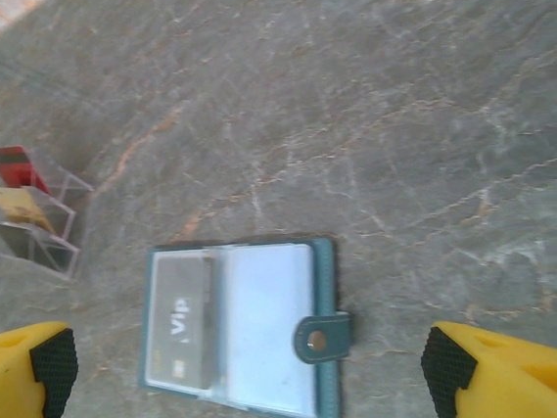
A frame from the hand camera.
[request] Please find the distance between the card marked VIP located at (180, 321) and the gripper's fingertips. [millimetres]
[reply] Looks like 190 mm.
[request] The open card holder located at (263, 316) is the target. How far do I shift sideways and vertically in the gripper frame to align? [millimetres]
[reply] It's 9 mm to the right and 97 mm down in the gripper's frame.
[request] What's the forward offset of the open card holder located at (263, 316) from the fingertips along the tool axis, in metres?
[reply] Close to 0.110 m.
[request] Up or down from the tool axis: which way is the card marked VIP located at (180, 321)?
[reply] In the end effector's frame, pointing straight at the card marked VIP located at (180, 321) requires the gripper to move down.
